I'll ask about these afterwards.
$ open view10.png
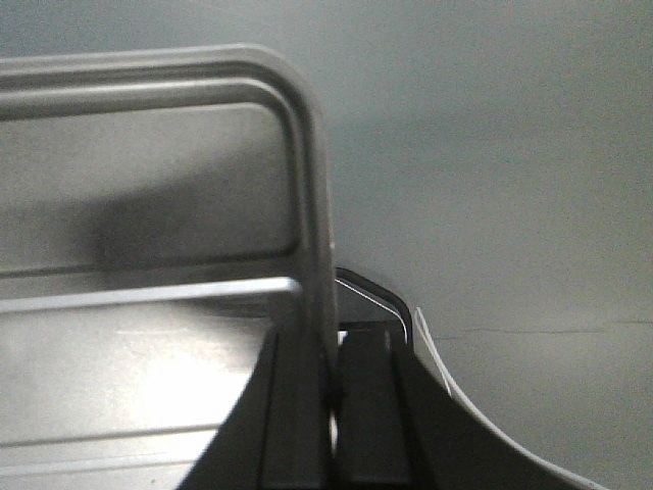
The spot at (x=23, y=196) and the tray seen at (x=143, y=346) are 0.05 meters apart.
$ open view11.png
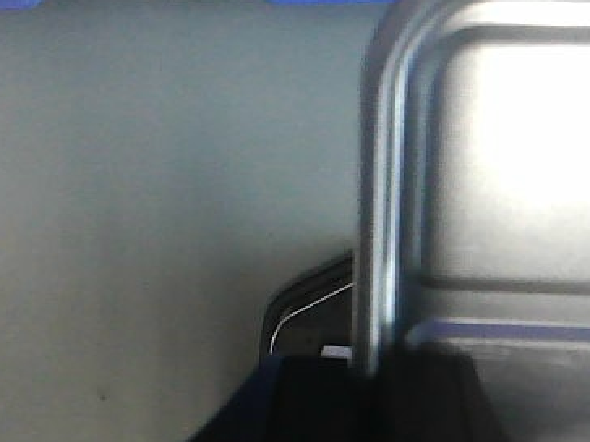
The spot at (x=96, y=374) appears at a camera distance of 1.04 meters.
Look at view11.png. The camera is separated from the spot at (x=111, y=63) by 0.95 meters.
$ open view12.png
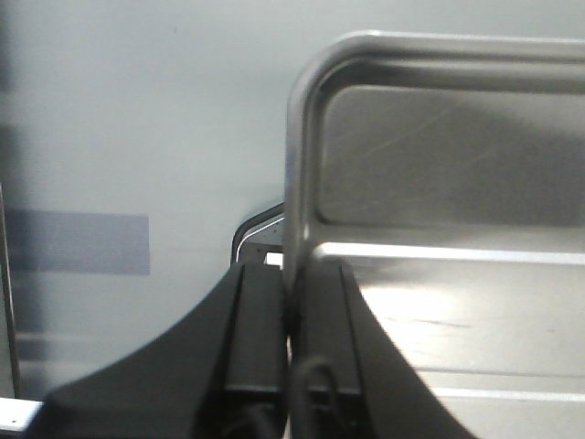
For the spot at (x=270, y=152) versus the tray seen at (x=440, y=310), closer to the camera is the tray seen at (x=440, y=310).
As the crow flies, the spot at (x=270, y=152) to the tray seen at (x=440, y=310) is 0.90 meters.
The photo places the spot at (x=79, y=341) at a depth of 1.24 meters.
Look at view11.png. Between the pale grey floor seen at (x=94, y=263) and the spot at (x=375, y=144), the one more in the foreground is the spot at (x=375, y=144).
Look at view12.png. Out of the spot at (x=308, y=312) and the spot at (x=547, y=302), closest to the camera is the spot at (x=308, y=312).
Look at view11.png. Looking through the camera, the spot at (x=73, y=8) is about 0.95 meters away.
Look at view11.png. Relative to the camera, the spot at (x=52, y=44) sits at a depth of 0.96 meters.
